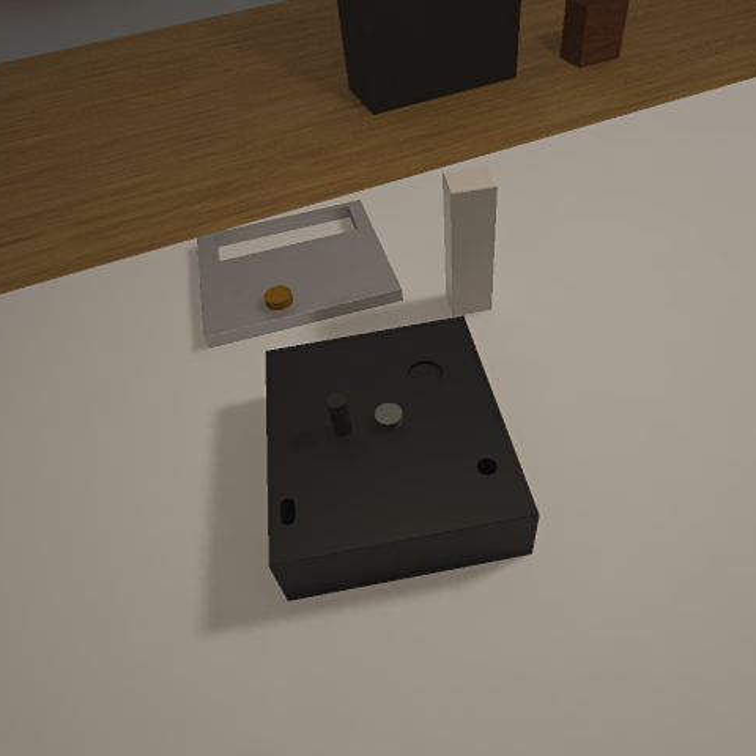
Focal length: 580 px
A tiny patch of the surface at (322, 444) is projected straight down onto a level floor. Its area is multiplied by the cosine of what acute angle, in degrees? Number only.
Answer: 0
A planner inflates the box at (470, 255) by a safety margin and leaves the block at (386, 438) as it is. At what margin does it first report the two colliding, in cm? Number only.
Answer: 5
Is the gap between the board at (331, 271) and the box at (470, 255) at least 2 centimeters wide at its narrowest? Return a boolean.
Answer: True
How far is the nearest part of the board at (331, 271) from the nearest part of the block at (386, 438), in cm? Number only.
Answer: 7
